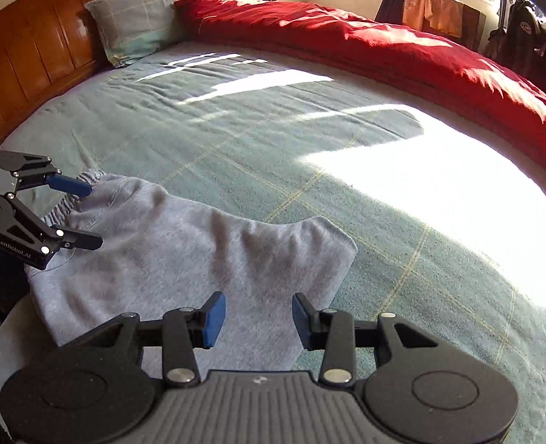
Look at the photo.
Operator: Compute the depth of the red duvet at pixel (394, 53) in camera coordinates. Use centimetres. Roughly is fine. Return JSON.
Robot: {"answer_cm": 55}
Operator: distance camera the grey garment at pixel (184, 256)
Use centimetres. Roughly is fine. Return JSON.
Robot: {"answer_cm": 24}
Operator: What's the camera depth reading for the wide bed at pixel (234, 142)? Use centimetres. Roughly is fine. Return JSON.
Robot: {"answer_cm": 41}
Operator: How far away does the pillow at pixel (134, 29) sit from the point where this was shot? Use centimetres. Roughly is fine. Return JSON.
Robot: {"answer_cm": 78}
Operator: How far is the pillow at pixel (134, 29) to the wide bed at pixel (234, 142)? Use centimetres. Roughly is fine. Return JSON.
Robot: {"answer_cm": 93}
